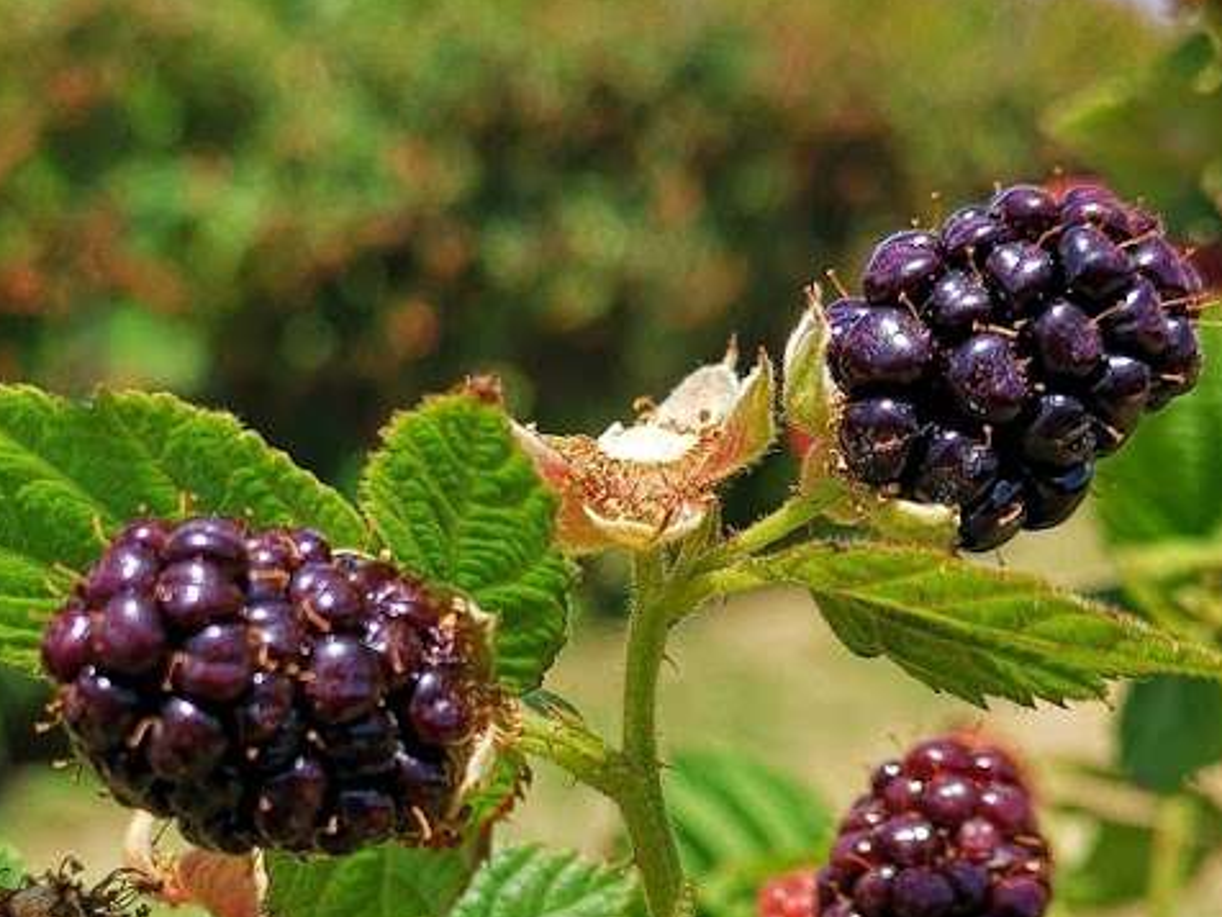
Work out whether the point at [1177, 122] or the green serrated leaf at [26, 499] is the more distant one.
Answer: the point at [1177, 122]
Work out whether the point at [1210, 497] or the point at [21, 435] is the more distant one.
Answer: the point at [1210, 497]
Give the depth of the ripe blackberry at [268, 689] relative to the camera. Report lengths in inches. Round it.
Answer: 7 inches
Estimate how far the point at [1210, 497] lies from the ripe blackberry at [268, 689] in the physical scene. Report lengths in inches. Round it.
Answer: 6 inches
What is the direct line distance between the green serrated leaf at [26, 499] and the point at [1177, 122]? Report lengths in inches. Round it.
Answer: 7 inches
